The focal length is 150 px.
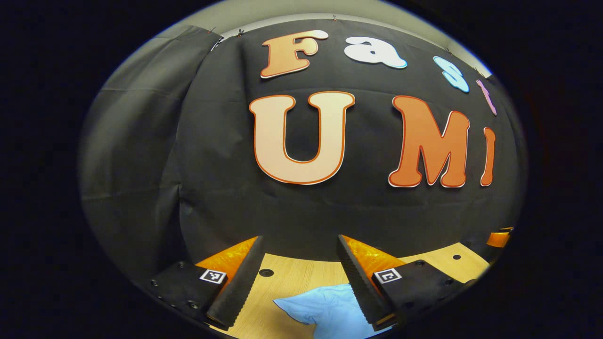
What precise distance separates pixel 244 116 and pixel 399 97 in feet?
1.801

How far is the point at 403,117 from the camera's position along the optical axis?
336 millimetres

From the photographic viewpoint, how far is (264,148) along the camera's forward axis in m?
0.486

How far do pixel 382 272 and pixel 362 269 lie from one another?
18 millimetres

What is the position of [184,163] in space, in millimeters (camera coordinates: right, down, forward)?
(-434, -38, 440)

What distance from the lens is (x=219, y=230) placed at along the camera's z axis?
51.3cm

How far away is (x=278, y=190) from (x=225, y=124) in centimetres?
35.4

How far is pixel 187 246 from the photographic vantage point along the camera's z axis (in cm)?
41.9

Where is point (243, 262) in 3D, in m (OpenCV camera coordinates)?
(-0.044, 0.079, 0.091)

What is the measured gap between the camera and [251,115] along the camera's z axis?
500 millimetres

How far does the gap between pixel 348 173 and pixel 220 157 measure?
0.454m

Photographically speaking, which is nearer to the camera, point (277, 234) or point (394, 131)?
point (394, 131)

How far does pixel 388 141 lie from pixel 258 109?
0.434 meters

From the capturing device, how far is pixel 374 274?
0.217 ft

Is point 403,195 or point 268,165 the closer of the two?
point 403,195

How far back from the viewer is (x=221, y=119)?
49.4cm

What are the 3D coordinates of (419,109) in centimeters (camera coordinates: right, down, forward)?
(35.7, -21.4, 30.8)

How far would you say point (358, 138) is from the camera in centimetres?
39.3

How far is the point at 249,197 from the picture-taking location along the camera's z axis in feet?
1.780

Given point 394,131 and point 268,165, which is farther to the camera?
point 268,165

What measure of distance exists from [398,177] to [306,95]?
39.8 centimetres
